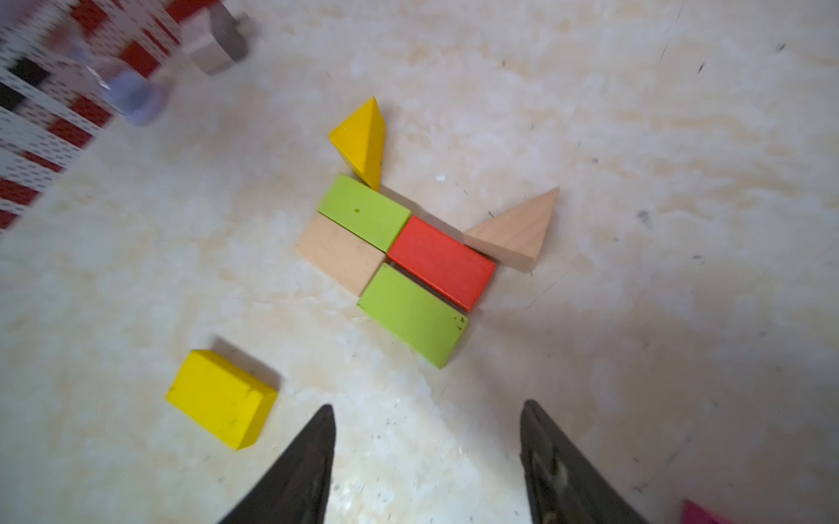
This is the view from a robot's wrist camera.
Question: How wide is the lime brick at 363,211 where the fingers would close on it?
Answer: Approx. 3.0 cm.

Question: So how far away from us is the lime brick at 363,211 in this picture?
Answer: Approx. 19.2 cm.

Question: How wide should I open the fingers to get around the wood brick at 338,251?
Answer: Approx. 2.9 cm.

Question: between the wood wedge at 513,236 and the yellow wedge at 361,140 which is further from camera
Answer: The yellow wedge.

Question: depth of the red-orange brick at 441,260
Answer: Approx. 17.3 cm.

